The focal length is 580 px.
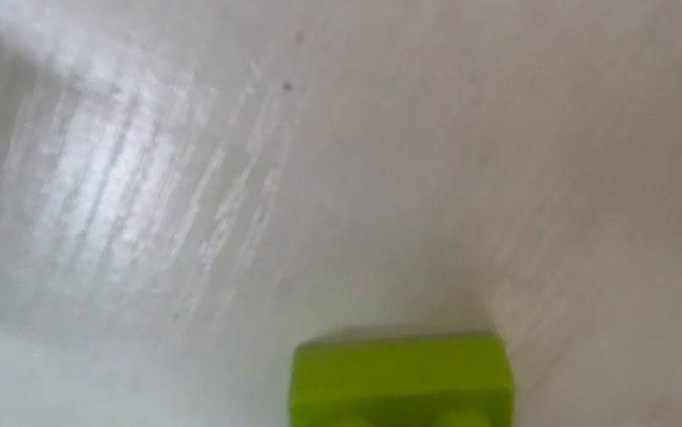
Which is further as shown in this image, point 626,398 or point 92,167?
point 626,398

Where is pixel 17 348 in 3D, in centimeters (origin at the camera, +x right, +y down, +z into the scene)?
(-4.7, 1.8, 9.2)

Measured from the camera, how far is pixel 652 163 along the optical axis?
8.2cm

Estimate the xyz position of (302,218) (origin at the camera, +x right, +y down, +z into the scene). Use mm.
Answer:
(-5, 0, 84)

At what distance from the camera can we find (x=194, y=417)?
0.100 m

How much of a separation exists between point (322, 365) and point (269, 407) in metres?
0.017

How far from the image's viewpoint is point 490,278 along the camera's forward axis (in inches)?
3.52

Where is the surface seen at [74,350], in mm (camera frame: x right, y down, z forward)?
(-39, 19, 93)

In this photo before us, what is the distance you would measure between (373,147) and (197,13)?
0.027 metres

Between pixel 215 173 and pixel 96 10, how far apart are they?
0.076ft

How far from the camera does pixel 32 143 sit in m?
0.077

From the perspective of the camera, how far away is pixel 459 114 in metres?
0.077

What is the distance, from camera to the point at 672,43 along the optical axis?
0.073 metres

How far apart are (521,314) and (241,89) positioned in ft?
0.178

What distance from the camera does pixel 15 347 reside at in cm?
9.2

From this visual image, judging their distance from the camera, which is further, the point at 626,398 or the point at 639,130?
the point at 626,398

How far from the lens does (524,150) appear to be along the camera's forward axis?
80 millimetres

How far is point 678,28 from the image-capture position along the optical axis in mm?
72

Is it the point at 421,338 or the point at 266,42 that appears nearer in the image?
the point at 266,42

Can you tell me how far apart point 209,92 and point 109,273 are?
1.17 inches

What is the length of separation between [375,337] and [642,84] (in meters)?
0.052
